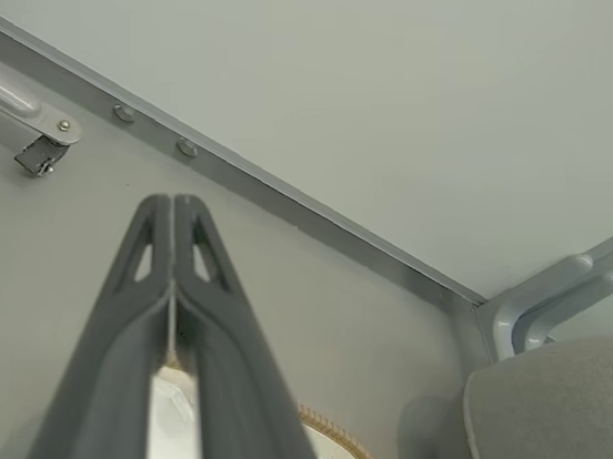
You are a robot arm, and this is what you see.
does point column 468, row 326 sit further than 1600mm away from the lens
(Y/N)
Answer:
N
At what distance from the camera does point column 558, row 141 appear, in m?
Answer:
The camera is 0.767m from point column 558, row 141.
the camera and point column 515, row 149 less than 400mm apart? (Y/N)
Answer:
N
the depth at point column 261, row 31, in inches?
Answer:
Close to 25.0in.
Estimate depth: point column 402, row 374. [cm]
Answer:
It's about 86.9cm away.
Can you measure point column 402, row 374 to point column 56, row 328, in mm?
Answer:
Best guess: 527mm.
